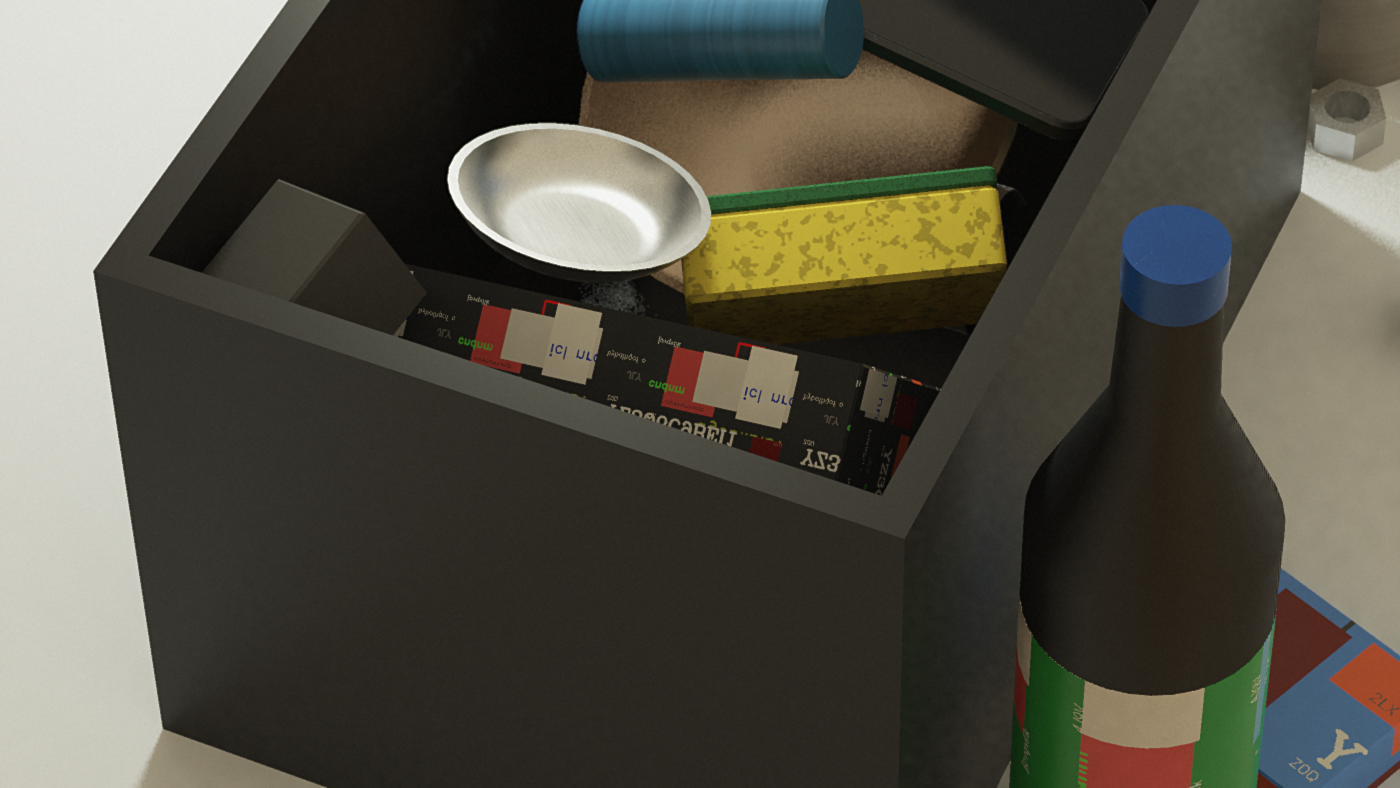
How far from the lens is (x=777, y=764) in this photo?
4.979 ft

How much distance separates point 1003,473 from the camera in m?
1.50

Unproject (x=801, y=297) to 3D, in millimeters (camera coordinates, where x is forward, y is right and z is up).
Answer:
(1591, 32, 31)

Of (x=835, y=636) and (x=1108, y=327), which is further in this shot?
(x=1108, y=327)

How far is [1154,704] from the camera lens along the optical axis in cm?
146.7

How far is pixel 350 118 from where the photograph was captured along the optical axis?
1609mm

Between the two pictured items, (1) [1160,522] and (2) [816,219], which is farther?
(2) [816,219]

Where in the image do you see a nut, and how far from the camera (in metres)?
(1346, 106), 1.828 metres

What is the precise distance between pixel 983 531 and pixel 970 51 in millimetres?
206

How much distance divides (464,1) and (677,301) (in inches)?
6.14

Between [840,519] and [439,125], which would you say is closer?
[840,519]

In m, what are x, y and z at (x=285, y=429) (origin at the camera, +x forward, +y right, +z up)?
(1.503, -0.124, -0.011)

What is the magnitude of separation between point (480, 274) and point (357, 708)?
0.23 meters

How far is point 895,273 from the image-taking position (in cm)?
158.3

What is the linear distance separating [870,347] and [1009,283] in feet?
0.92

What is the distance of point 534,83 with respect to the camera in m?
1.76

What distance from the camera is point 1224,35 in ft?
5.27

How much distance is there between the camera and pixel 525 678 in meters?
1.54

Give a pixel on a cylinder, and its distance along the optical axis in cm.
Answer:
[719,39], 162.3 cm
